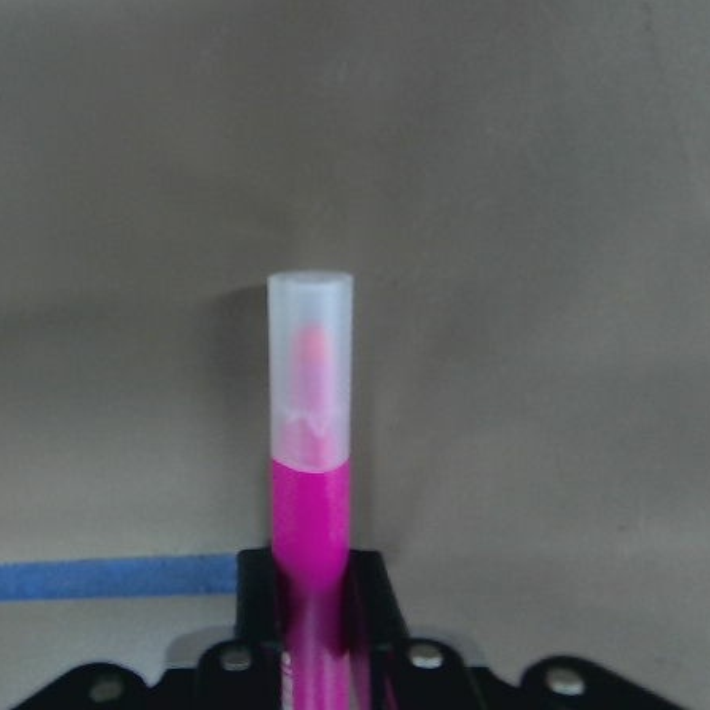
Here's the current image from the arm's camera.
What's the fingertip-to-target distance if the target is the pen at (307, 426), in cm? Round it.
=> 5 centimetres
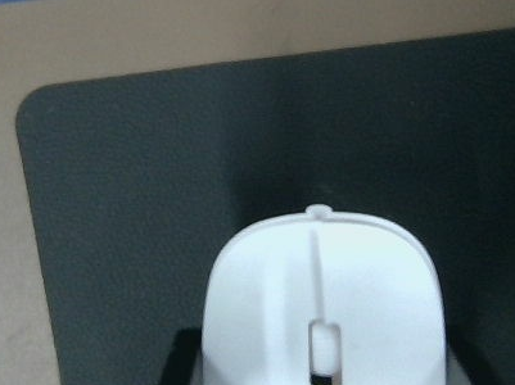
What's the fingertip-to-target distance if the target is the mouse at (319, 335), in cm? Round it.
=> 3 centimetres
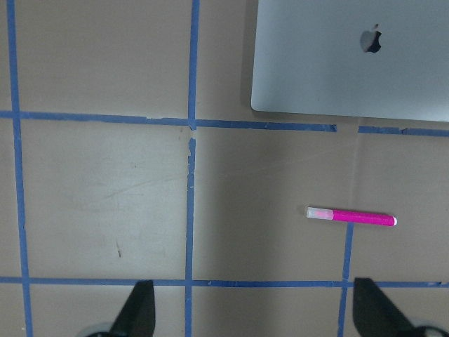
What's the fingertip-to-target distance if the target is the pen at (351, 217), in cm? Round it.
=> 36 centimetres
